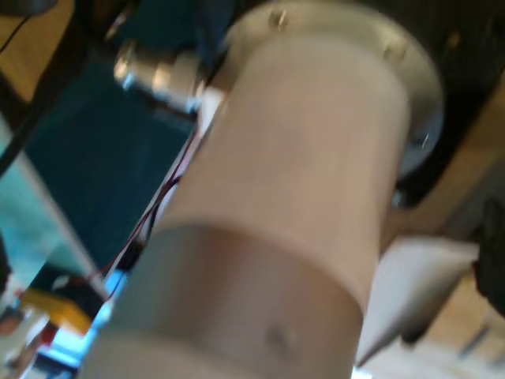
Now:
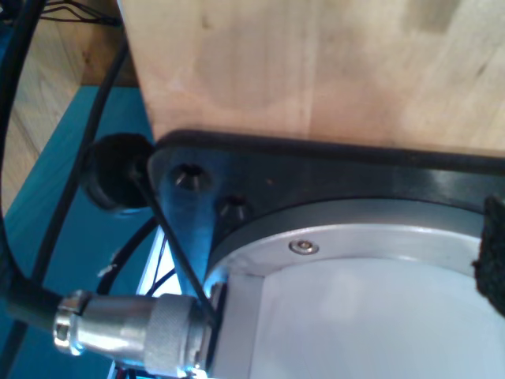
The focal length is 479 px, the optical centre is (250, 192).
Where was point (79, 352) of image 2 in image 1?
[127, 88]
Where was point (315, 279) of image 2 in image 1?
[277, 52]
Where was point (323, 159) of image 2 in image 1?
out of view
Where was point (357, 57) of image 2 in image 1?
out of view
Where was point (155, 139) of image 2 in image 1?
out of view
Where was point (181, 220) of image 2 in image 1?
[204, 12]
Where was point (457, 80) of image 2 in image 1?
out of view
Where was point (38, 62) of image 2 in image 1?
out of view
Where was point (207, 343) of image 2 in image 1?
[206, 84]
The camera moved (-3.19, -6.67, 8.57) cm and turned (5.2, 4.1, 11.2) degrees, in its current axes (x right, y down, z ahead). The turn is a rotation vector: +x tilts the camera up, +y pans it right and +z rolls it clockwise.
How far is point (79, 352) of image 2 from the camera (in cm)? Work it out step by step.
Match in image 1: (127, 88)
Lens distortion: small
Without the rotation = (127, 88) rotated by (-5.2, -4.1, -11.2) degrees = (78, 160)
Parallax in y = 160 - 352 = -192 px
Pixels from centre = 160 - 192 = -32 px
Depth = (focal length * move down - pixels from centre * move ahead) / parallax = (479 * (-6.67) - (-32) * 8.57) / (-192) = (-3194.93 - (-274.24)) / (-192) = -2920.69 / (-192) = 15.2 cm
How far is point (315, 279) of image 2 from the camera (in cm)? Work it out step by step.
Match in image 1: (277, 52)
Lens distortion: small
Without the rotation = (277, 52) rotated by (-5.2, -4.1, -11.2) degrees = (220, 99)
Parallax in y = 99 - 279 = -180 px
Pixels from centre = 99 - 192 = -93 px
Depth = (focal length * move down - pixels from centre * move ahead) / parallax = (479 * (-6.67) - (-93) * 8.57) / (-180) = (-3194.93 - (-797.01)) / (-180) = -2397.92 / (-180) = 13.3 cm
